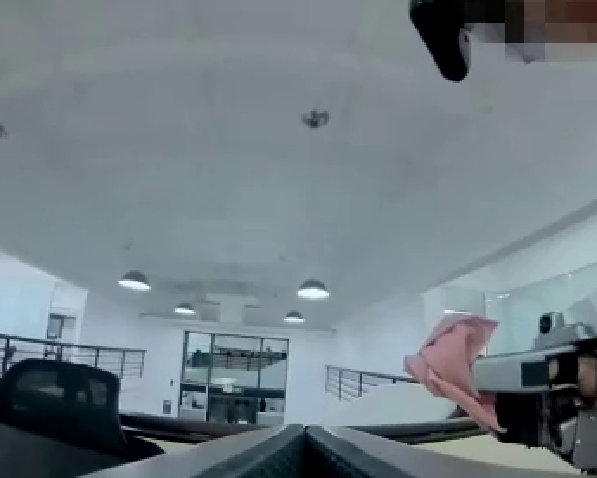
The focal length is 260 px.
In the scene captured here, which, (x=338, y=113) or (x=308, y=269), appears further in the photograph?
(x=308, y=269)

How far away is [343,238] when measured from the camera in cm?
439.7

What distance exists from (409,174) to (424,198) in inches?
16.16

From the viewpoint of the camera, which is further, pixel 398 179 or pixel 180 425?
pixel 398 179

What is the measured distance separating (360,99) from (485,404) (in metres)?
2.883

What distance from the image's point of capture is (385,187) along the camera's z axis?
3443 mm

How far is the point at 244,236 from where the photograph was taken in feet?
14.784

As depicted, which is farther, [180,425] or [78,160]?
[78,160]

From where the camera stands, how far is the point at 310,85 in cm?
247.0

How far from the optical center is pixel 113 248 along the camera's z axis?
14.494 feet

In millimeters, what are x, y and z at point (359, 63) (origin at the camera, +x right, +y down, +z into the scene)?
(538, -1631, 2252)

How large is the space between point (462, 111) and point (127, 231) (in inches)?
206.85

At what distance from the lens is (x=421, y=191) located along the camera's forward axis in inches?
134.02

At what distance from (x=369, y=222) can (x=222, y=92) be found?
8.759 ft

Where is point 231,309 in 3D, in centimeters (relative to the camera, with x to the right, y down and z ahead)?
(-155.7, 156.9, 571.5)

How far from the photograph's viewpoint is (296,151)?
312.0 centimetres

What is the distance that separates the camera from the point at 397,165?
10.312 feet

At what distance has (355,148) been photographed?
3016mm

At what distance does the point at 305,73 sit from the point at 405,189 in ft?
6.329

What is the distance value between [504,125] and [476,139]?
1.217ft

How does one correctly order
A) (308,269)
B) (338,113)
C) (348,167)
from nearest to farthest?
(338,113) < (348,167) < (308,269)

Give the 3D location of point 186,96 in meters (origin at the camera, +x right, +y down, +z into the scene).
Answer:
(-1.136, -1.514, 2.537)

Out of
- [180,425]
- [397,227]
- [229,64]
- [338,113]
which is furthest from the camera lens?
[397,227]
